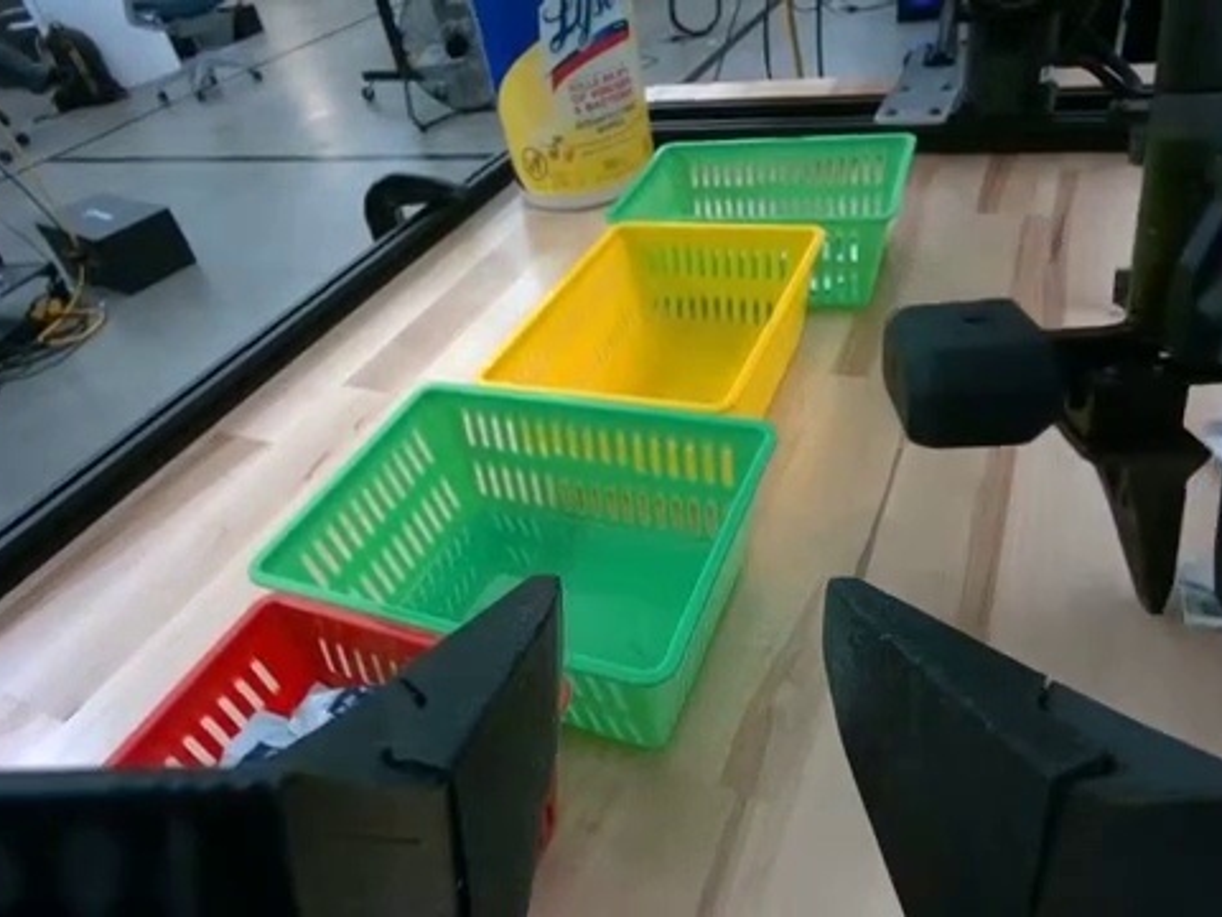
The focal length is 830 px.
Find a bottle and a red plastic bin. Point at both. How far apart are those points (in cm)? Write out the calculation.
Bottle: pixel (558, 42), depth: about 53.2 cm
Red plastic bin: pixel (299, 645), depth: about 26.2 cm
Offset in the image plane: about 33.8 cm
Depth offset = 53.2 - 26.2 = 27.0 cm
Total distance = sqrt(offset in the image plane^2 + depth offset^2) = sqrt(33.8^2 + 27.0^2) = 43.3 cm
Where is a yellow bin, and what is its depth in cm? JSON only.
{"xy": [668, 327], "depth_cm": 44.6}
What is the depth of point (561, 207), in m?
0.606
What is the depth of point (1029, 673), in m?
0.077
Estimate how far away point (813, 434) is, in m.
0.365
